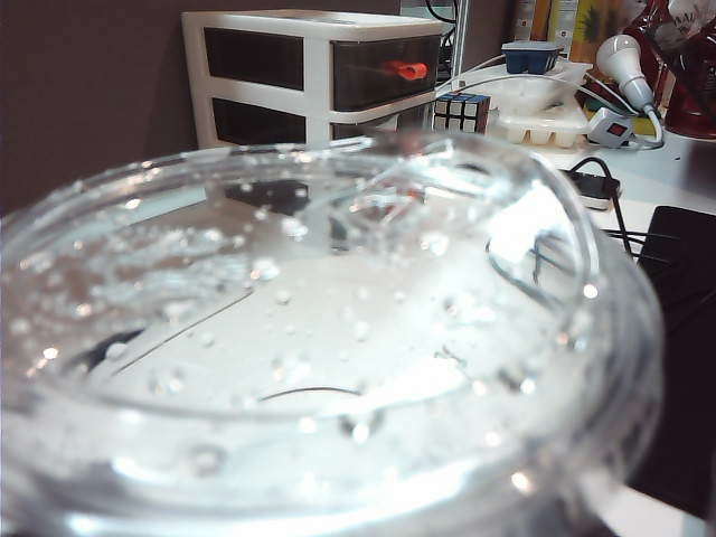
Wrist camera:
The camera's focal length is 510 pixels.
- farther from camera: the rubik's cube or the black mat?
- the rubik's cube
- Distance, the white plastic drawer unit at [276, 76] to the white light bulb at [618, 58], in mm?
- about 627mm
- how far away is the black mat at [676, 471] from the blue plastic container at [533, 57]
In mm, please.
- about 603mm
